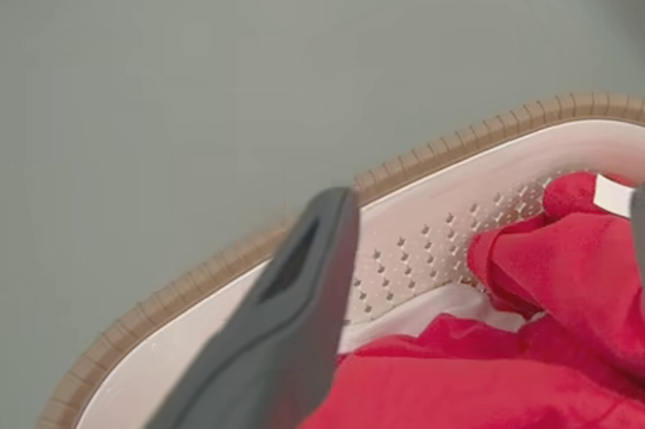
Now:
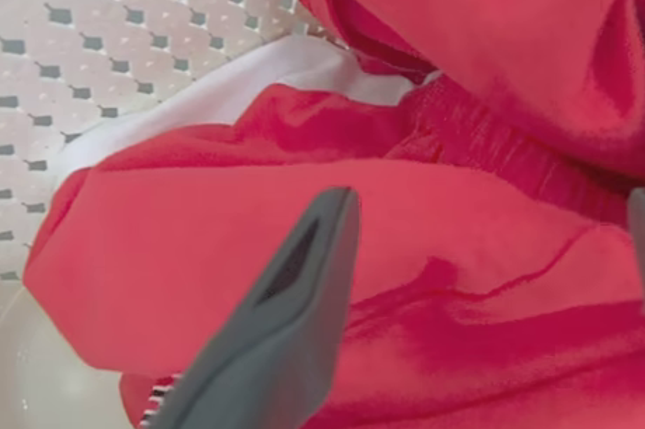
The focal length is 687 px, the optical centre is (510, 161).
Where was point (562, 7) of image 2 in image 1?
[621, 293]
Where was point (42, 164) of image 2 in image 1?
hidden
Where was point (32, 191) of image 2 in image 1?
hidden
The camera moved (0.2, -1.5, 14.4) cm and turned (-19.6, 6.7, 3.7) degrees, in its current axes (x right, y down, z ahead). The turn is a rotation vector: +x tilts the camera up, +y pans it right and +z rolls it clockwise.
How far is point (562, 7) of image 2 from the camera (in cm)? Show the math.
Match in image 1: (621, 293)
Lens distortion: small
Without the rotation = (621, 293) rotated by (19.6, -6.7, -3.7) degrees = (539, 51)
Shift in y = 51 - 7 = 44 px
Pixels from centre = 51 - 161 = -110 px
Depth = (focal length * move down - pixels from centre * move ahead) / shift = (687 * (-1.5) - (-110) * 14.4) / 44 = (-1030.5 - (-1584)) / 44 = 553.5 / 44 = 12.6 cm
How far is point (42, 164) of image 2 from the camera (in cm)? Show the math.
Match in image 1: hidden, so can't triangulate
Estimated depth ~ 23.3 cm
